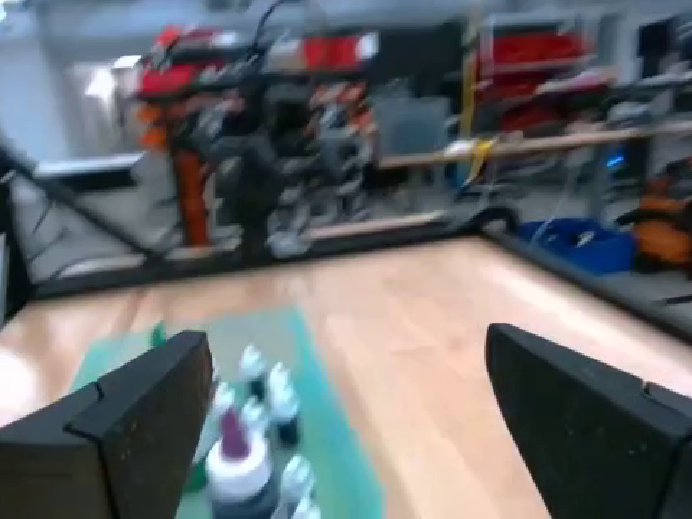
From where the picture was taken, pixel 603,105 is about 3.744 m away.
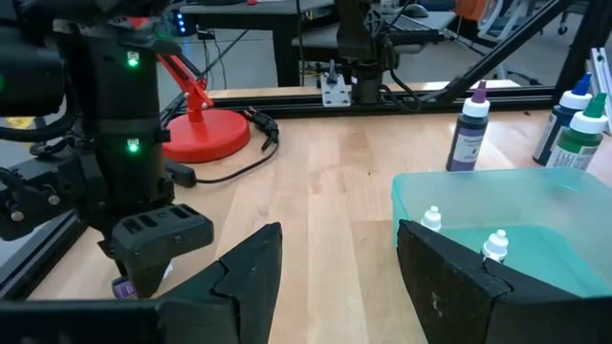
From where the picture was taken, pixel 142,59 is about 0.203 m away.
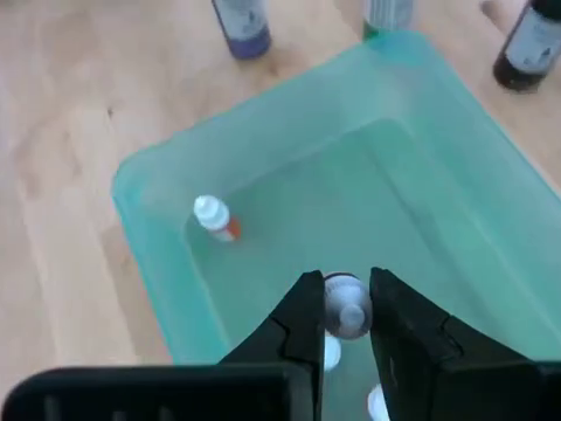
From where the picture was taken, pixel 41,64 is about 0.325 m away.
